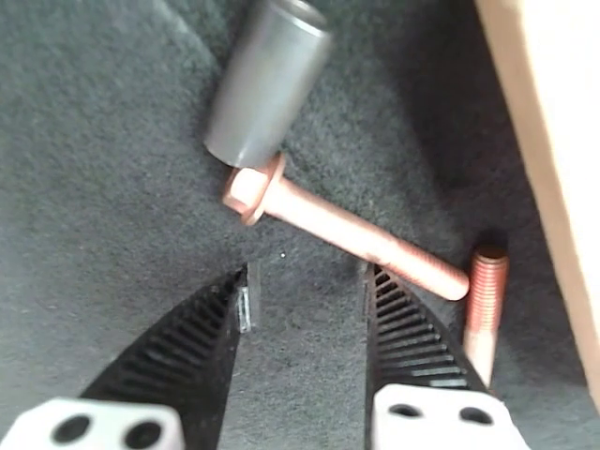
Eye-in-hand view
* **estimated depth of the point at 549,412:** 14.8 centimetres
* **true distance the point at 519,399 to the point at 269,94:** 13.4 centimetres
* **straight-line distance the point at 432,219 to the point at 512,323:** 4.5 centimetres
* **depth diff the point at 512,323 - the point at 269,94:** 4.1 centimetres
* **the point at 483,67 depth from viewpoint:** 9.0 centimetres
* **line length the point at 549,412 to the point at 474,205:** 9.1 centimetres
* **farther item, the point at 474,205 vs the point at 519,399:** the point at 519,399
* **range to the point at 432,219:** 11.3 centimetres
